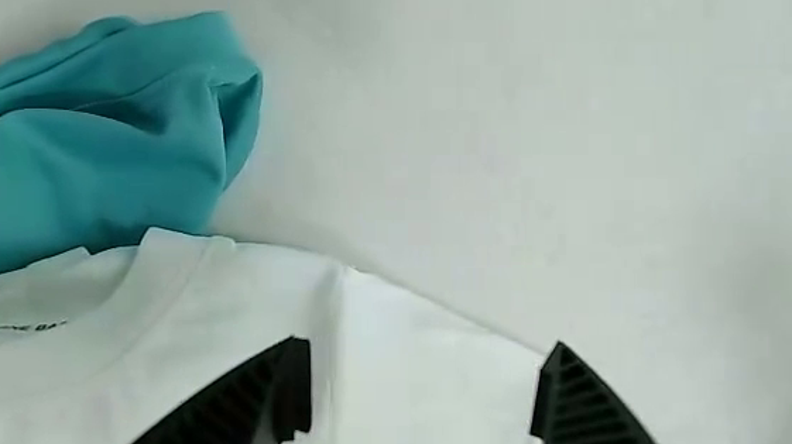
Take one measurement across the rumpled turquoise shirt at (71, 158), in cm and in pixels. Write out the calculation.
True size ≈ 6.7 cm
Edge pixels: (47, 46), (91, 252)
Apparent size = √((91 − 47)² + (252 − 46)²) = 211 px
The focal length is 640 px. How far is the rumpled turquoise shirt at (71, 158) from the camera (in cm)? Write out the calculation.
Depth = focal length × true size / apparent size = 640 × 6.7 / 211 = 20.3 cm
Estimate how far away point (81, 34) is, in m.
0.21
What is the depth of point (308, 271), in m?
0.22
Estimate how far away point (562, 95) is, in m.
0.23
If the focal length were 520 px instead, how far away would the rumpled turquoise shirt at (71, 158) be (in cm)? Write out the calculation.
Depth = focal length × true size / apparent size = 520 × 6.7 / 211 = 16.5 cm
